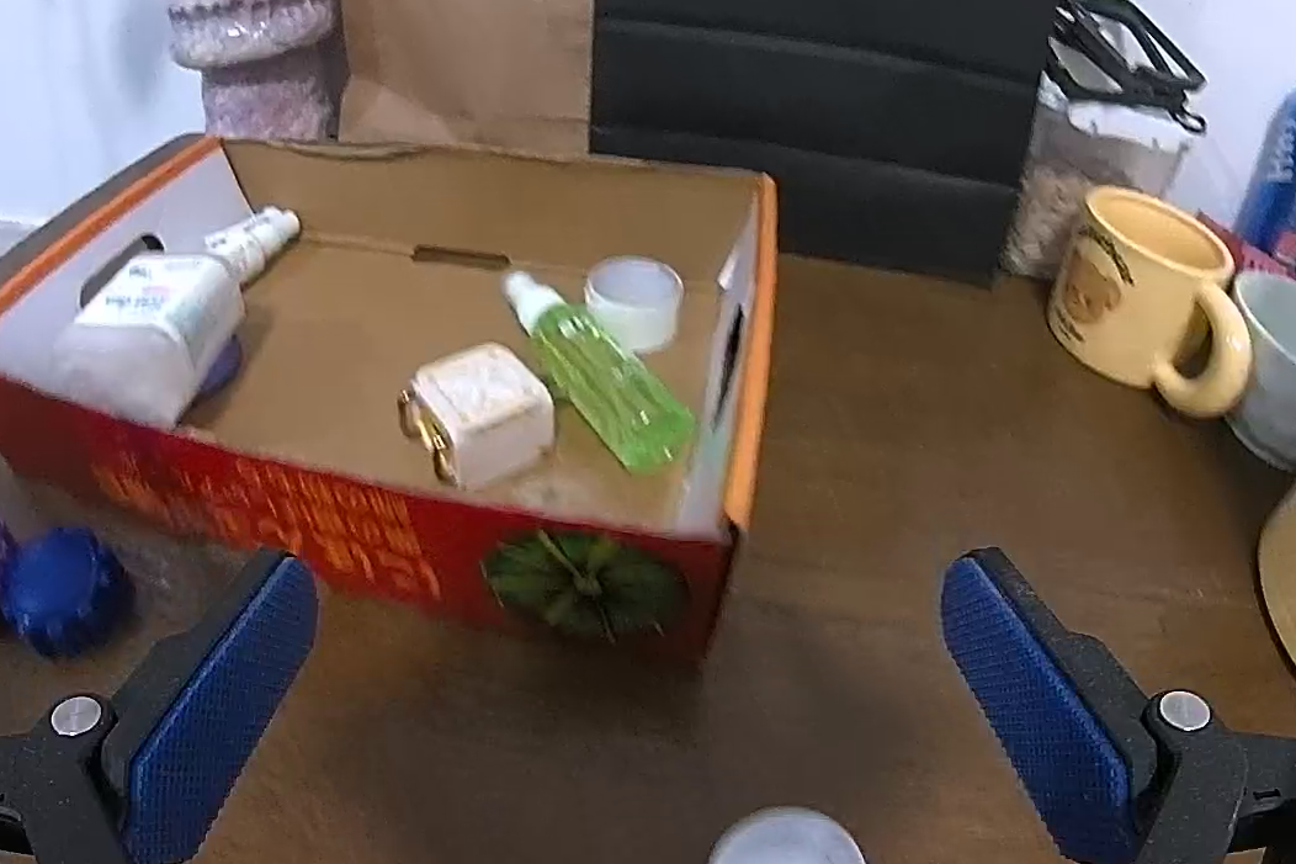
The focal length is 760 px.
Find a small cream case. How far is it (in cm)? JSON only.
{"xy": [483, 414], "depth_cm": 26.4}
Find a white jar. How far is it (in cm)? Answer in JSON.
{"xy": [637, 297], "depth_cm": 35.4}
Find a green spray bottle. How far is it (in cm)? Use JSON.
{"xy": [606, 377], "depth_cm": 29.1}
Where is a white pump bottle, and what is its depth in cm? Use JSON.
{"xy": [157, 328], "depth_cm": 25.7}
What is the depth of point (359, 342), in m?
0.350
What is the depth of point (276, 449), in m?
0.288
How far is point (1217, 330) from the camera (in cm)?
28.4
